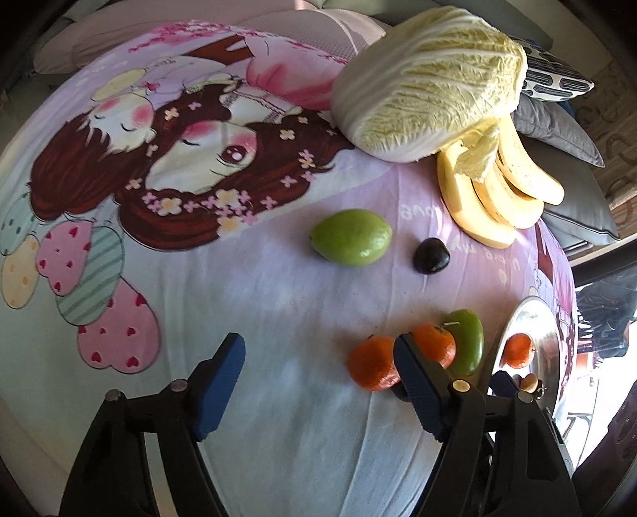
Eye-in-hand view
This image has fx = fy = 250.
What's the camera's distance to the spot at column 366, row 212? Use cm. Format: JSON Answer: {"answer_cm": 15.5}
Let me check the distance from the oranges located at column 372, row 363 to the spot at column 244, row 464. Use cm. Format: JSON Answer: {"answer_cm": 10.5}
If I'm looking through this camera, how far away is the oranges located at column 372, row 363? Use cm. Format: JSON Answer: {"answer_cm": 13.6}
